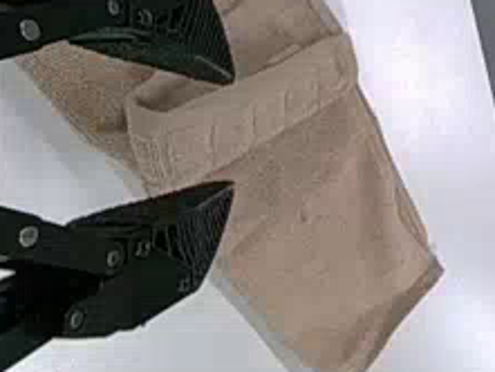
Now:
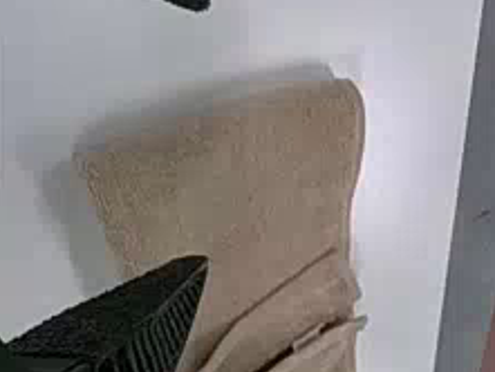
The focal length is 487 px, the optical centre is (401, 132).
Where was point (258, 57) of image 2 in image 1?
out of view
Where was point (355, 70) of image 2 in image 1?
out of view
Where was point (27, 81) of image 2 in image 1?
out of view
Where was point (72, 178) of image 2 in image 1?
out of view
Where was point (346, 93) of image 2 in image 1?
out of view
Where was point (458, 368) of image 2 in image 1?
out of view
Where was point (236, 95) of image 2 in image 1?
out of view
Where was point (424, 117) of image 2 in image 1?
out of view
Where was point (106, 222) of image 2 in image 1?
out of view
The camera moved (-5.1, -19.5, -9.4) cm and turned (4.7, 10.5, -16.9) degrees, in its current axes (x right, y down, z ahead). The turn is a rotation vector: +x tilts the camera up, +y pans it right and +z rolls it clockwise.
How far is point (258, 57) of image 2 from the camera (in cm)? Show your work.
Same point in image 1: out of view, so can't triangulate
Depth ≈ 31.0 cm
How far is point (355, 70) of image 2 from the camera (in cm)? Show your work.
Same point in image 1: out of view, so can't triangulate
Depth ≈ 36.8 cm
